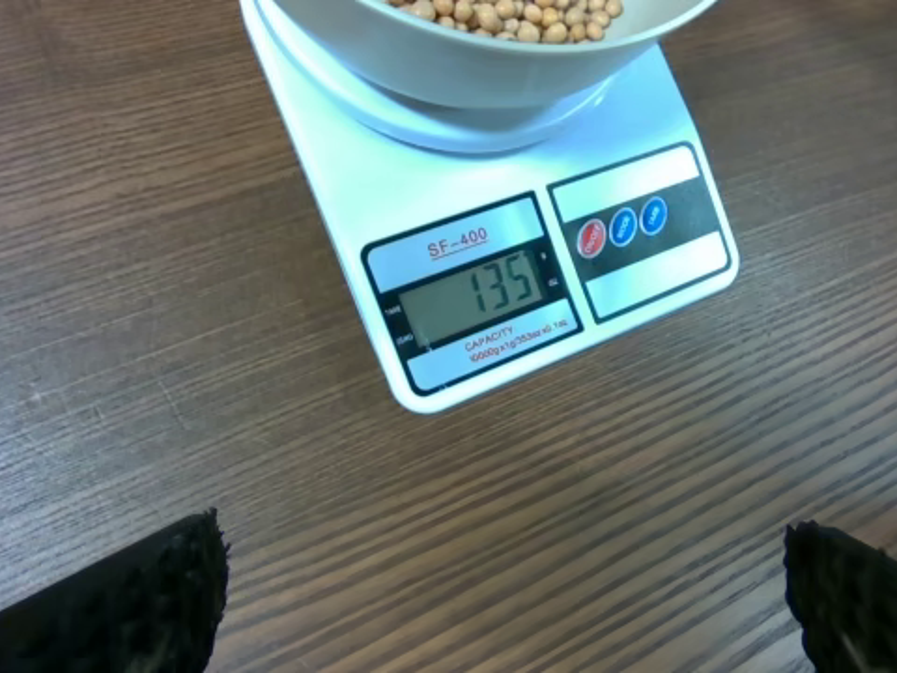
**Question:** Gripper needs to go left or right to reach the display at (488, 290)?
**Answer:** Left.

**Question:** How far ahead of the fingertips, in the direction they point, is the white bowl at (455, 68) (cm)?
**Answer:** Approx. 9.5cm.

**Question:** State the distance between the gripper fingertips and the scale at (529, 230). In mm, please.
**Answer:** Approx. 148mm.

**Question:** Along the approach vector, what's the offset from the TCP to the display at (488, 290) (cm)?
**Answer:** Approx. 13.3cm.

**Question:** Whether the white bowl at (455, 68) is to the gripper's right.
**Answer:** No.

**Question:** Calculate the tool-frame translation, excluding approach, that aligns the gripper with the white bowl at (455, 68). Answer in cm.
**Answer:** Left: 1.6cm; up: 6.6cm.

